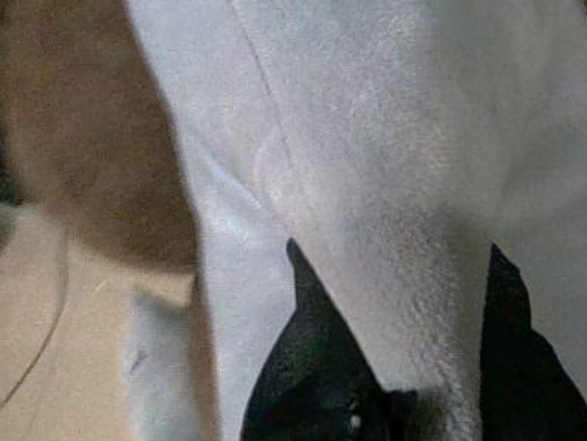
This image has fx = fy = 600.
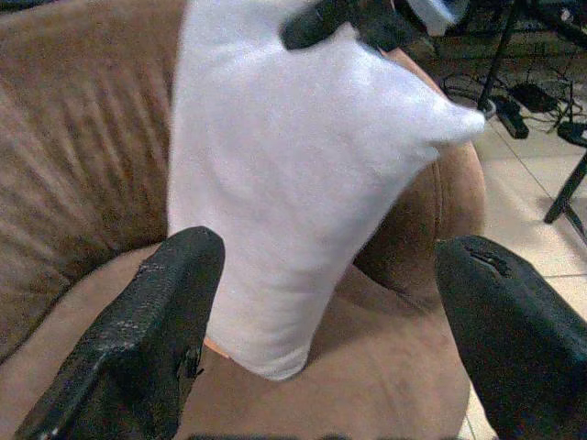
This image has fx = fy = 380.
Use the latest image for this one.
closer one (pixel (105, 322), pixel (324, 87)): pixel (105, 322)
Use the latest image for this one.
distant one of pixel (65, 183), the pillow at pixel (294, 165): pixel (65, 183)
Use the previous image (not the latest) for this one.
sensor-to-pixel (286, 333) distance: 6.4 centimeters
